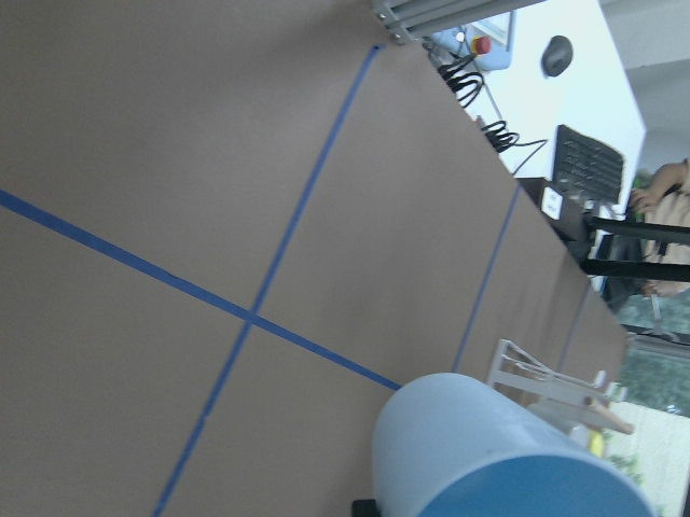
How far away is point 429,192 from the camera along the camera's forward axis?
2.262 ft

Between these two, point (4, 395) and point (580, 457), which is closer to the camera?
point (580, 457)

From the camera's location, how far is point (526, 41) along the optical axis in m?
1.038

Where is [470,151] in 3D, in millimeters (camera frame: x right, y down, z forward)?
(187, -165, 751)

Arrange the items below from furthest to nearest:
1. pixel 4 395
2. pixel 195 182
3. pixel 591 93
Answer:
pixel 591 93 > pixel 195 182 > pixel 4 395

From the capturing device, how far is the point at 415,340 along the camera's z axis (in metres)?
0.700

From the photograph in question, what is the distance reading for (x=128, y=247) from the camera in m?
0.413

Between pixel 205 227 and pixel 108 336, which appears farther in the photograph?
pixel 205 227

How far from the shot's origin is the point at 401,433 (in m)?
0.199

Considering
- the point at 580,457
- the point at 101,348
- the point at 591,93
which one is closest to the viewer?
the point at 580,457

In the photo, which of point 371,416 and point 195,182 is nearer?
point 195,182

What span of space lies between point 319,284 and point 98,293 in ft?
0.772

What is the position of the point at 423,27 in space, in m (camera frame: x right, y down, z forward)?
(0.089, -0.269, 0.576)

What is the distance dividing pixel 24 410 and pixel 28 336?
2.18 inches

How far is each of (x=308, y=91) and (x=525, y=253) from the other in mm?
549

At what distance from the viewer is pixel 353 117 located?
57.7 cm

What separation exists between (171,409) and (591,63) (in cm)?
130.2

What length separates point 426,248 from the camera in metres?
0.698

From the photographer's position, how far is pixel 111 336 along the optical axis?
409mm

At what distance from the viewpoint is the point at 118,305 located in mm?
411

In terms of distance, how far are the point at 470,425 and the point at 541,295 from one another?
85.3 cm

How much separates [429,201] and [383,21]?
0.777 ft

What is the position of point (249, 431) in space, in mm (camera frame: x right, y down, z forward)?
(-98, 175, 514)
